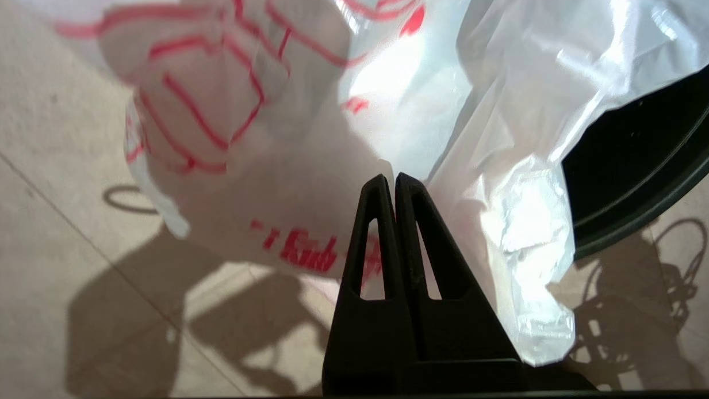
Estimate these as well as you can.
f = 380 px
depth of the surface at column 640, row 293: 60 cm
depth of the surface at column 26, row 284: 41 cm
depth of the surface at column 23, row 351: 44 cm
